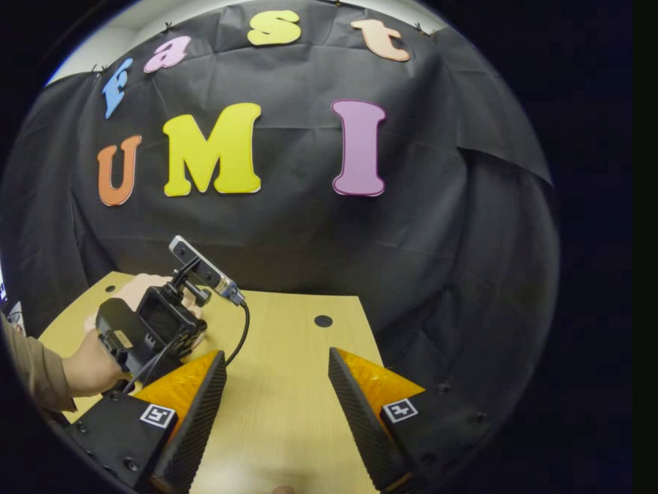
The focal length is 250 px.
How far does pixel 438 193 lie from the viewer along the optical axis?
2.571 ft

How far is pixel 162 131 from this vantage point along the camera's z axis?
0.615 metres

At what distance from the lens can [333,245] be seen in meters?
0.774

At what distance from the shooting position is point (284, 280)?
2.632ft

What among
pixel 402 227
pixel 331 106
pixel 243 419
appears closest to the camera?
pixel 243 419

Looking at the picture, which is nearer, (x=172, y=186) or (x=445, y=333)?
(x=172, y=186)

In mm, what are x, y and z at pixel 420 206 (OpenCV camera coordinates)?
(316, -159, 785)

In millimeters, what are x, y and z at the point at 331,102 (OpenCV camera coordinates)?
(41, -496, 629)

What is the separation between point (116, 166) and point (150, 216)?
0.986 ft

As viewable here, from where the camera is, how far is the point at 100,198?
2.184 ft

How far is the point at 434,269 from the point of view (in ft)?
2.871

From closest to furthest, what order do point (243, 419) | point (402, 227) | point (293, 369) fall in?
point (243, 419), point (293, 369), point (402, 227)

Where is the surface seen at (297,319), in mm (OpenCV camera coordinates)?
(-86, 236, 684)

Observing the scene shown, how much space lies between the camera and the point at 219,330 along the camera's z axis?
576mm

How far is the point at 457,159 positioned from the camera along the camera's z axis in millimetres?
758

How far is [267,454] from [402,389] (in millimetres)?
387

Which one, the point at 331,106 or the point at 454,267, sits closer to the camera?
the point at 331,106

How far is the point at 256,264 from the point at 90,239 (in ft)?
2.794

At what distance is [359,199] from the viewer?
0.737m

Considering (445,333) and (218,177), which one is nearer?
(218,177)

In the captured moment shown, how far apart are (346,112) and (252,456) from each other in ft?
3.144

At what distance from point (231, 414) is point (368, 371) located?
1.359 ft

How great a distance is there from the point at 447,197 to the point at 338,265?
1.574 feet
